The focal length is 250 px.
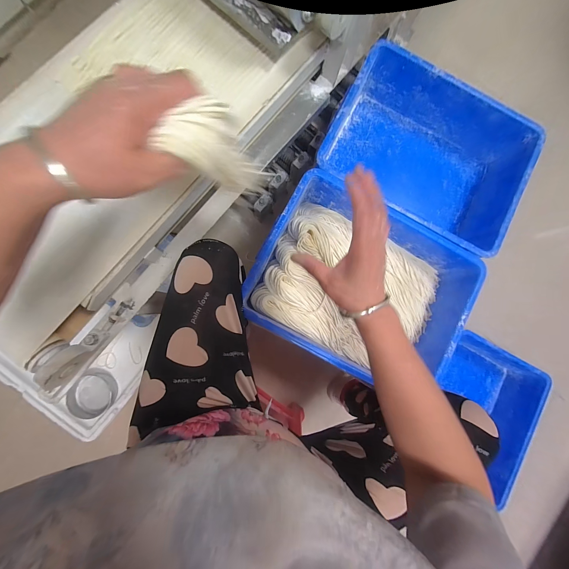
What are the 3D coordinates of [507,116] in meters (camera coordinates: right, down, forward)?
(0.494, -0.372, 0.563)

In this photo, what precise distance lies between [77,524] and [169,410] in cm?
26.7

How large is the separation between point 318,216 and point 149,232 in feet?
1.149

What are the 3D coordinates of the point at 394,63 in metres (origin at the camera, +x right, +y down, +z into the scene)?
(0.246, -0.493, 0.567)

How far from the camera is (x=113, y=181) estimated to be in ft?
0.590

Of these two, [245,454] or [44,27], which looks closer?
[245,454]

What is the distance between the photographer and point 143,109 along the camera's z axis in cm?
17.5

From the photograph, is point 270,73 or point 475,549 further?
point 270,73

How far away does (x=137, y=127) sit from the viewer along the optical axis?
177mm

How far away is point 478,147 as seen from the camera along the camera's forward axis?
2.168 feet

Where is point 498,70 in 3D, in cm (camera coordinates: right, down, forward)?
(89.2, -89.2, 105.9)

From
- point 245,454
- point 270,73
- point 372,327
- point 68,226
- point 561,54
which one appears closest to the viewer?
point 245,454

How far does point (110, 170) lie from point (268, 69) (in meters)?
0.452

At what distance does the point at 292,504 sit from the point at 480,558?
16.7 cm

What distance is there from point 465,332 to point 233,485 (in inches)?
33.02

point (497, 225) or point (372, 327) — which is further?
point (497, 225)

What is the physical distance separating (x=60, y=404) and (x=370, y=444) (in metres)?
0.825

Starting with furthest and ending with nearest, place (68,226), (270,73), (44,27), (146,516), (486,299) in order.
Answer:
1. (486,299)
2. (44,27)
3. (270,73)
4. (68,226)
5. (146,516)

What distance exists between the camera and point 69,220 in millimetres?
422

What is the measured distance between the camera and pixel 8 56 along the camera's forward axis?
82.5cm

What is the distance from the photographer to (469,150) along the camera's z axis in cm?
67.3

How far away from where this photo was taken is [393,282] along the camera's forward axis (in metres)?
0.598

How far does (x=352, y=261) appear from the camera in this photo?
0.273 meters
